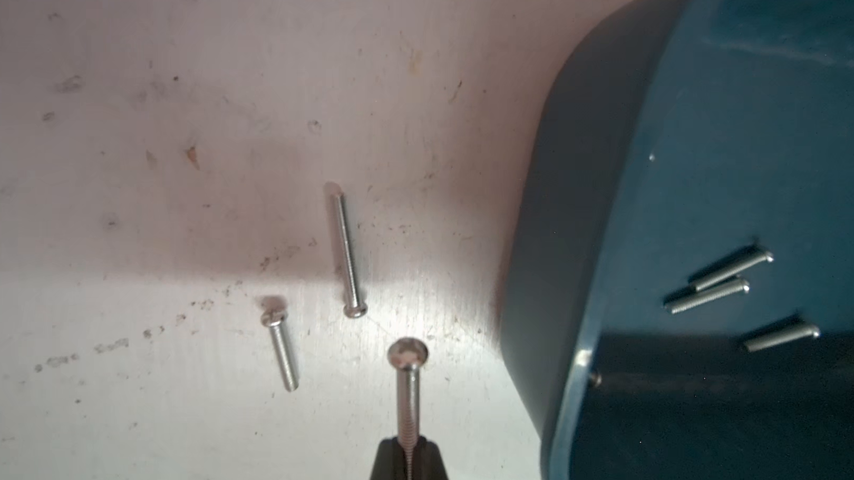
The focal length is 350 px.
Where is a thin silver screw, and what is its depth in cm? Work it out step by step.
Pixel: (274, 316)
Endpoints: (272, 310), (288, 391)
Apparent span = √((288 − 272)² + (391 − 310)²) = 83 px
Actual span ≈ 3.3 cm
Depth = focal length × actual span / apparent span = 350 × 3.3 / 83 = 13.9 cm
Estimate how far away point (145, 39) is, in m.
0.10
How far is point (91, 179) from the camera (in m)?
0.11
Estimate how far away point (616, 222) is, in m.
0.07
